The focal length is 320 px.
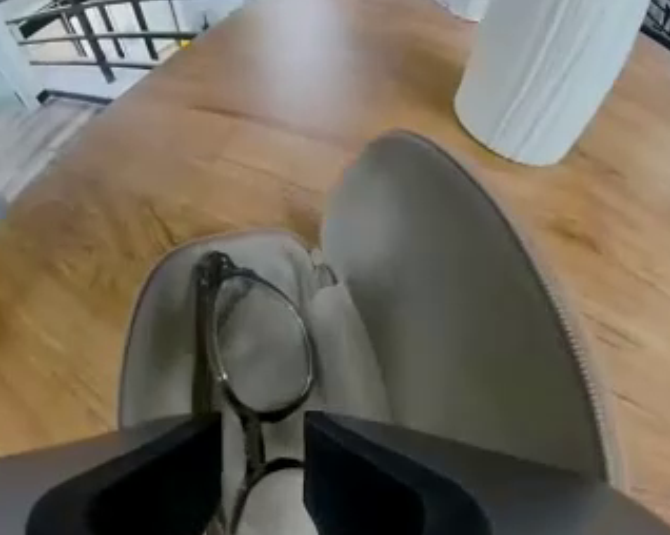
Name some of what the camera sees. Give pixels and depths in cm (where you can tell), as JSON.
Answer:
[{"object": "open glasses case", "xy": [445, 327]}, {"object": "folded glasses", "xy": [260, 344]}, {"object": "tabletop", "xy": [232, 114], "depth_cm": 22.7}]

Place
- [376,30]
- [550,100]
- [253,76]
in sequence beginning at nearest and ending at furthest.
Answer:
[550,100] → [253,76] → [376,30]

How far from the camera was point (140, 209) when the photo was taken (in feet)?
0.606

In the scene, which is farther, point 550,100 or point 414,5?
point 414,5

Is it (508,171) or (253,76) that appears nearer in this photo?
(508,171)

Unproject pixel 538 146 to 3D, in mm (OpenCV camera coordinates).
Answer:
(138, -78, 193)

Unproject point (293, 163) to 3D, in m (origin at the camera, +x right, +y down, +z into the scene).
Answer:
(-0.026, -0.070, 0.206)

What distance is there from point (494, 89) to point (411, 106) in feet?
0.232

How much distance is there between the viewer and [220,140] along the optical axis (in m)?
0.214

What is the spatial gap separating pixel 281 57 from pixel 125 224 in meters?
0.215

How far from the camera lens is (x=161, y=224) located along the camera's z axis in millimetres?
180

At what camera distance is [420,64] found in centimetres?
26.9

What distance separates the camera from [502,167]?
21.1 cm

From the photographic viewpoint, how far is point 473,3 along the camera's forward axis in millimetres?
317

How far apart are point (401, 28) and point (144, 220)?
1.102ft

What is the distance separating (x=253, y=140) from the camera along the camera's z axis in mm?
215

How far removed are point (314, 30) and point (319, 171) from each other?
215mm

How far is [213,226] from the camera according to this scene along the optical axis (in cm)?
18.1
